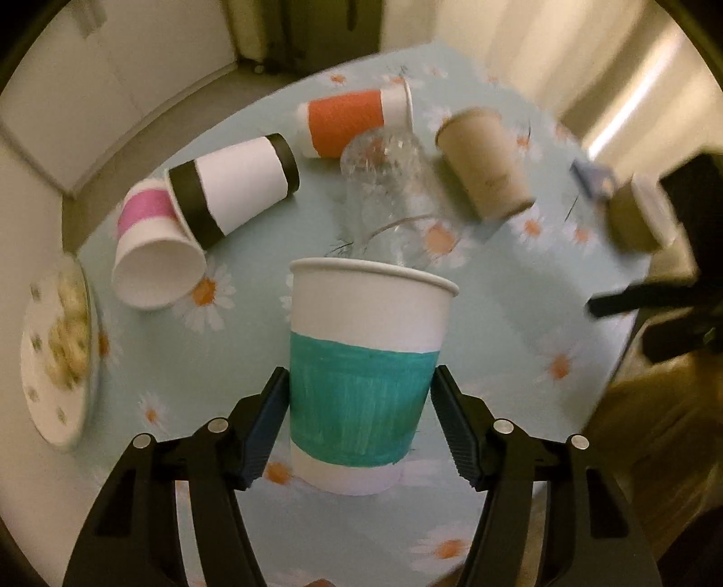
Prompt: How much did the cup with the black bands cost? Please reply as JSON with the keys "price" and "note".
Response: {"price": null, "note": "The photo can't show what the cup cost."}

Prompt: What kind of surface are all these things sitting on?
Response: They are on a pale blue surface printed with daisies.

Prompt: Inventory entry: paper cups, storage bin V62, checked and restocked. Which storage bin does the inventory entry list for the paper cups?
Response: The entry lists storage bin V62.

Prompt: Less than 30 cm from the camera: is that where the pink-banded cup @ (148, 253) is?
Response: yes

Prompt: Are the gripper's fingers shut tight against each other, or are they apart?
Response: The fingers are apart, partly open with a cup between them.

